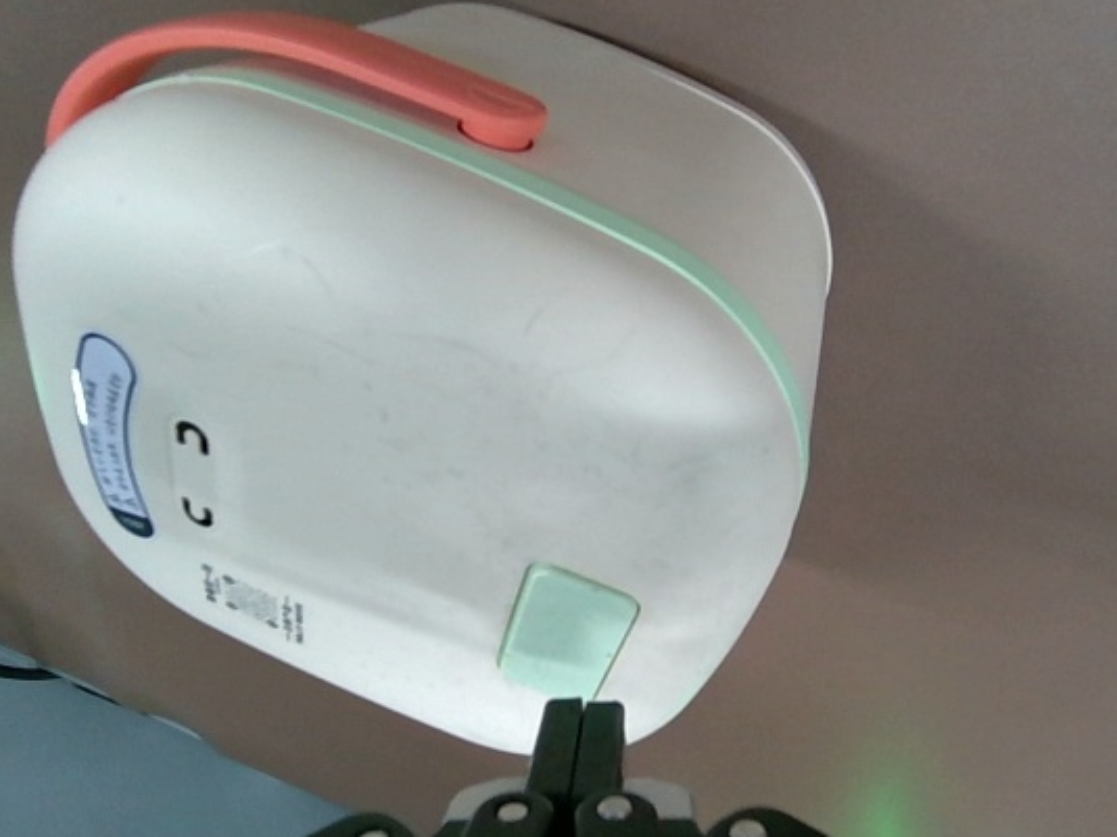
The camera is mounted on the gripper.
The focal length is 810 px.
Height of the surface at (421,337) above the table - 7 in
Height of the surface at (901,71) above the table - 0 in
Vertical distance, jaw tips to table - 8 in
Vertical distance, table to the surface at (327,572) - 7 in
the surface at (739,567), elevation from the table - 7 in
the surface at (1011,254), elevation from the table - 0 in
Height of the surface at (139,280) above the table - 7 in
